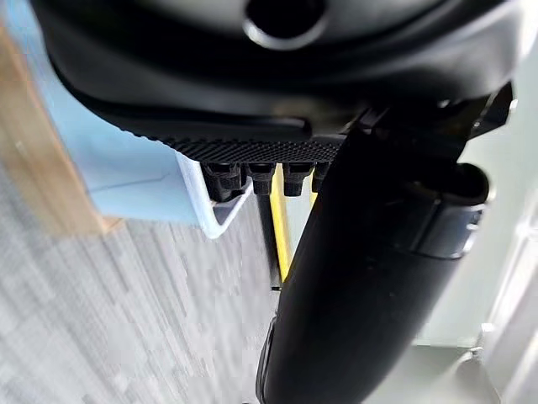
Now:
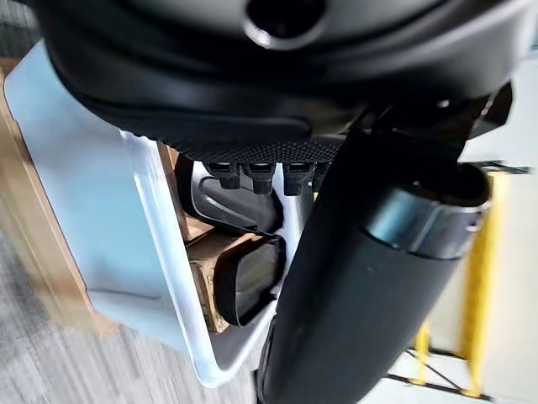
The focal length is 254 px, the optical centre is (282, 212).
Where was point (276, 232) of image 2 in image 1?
hidden
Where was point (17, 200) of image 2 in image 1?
[6, 117]
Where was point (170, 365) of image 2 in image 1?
[155, 282]
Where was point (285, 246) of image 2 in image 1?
hidden
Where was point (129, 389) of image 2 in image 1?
[124, 298]
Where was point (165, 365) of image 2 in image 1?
[151, 281]
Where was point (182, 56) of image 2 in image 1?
on the gripper
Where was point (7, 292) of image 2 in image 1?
[4, 208]
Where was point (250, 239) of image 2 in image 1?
hidden
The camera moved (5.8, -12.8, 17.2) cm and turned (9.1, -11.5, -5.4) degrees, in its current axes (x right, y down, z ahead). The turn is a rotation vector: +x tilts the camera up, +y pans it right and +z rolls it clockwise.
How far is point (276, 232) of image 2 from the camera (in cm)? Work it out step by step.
Same point in image 1: hidden, so can't triangulate
Estimated depth ≈ 61.2 cm
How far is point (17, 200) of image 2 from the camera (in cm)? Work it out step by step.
Same point in image 1: (6, 117)
Lens distortion: too large to triangulate
Estimated depth ≈ 46.5 cm
